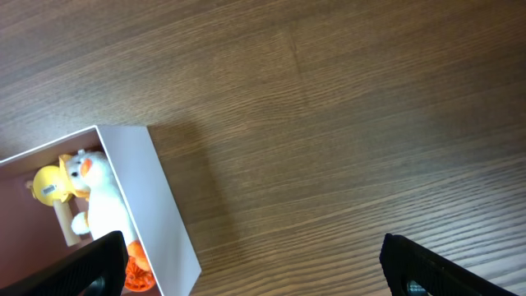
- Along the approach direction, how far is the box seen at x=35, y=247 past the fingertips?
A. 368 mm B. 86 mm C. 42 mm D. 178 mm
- D. 178 mm
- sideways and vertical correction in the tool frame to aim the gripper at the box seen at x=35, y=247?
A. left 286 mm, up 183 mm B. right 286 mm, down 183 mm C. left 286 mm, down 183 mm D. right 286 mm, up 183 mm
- C. left 286 mm, down 183 mm
